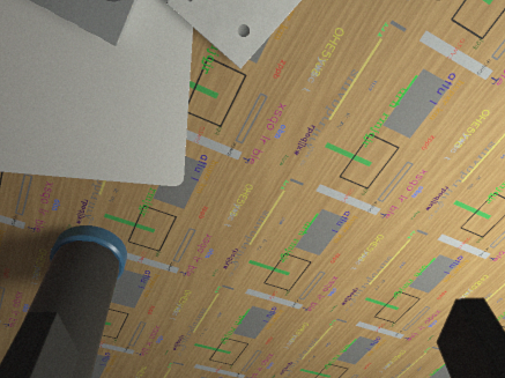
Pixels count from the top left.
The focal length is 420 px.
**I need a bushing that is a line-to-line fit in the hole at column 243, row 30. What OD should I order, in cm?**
1.1

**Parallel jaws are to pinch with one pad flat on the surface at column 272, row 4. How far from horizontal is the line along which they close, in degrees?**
90

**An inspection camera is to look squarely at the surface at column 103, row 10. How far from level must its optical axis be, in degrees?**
90

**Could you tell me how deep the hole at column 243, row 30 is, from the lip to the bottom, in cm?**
0.6

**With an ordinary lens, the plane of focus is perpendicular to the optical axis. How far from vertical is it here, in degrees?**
56

